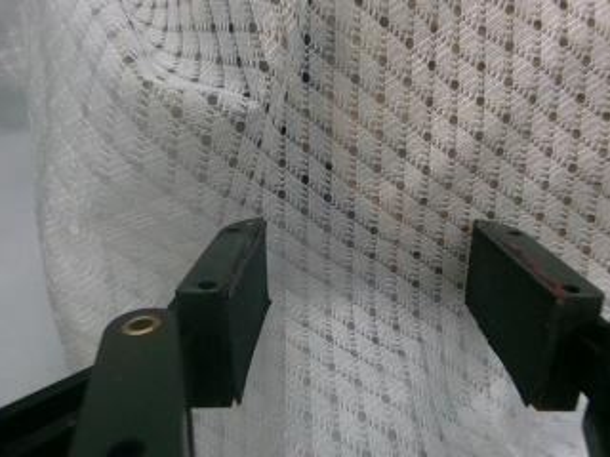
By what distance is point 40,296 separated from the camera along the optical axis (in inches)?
5.04

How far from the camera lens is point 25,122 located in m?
0.187

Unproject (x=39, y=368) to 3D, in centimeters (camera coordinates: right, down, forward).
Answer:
(-7.3, 3.9, 11.8)

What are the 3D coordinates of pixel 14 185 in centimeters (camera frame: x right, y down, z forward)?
(-11.0, -1.6, 16.3)

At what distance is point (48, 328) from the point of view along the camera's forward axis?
119 mm

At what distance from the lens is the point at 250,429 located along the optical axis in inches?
4.41

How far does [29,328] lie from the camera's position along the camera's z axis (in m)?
0.126

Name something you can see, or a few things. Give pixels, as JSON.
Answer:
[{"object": "mesh", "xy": [382, 124]}]

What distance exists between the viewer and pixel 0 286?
0.442 feet

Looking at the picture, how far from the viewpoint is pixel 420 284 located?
10.7 centimetres

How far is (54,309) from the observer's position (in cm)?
11.5
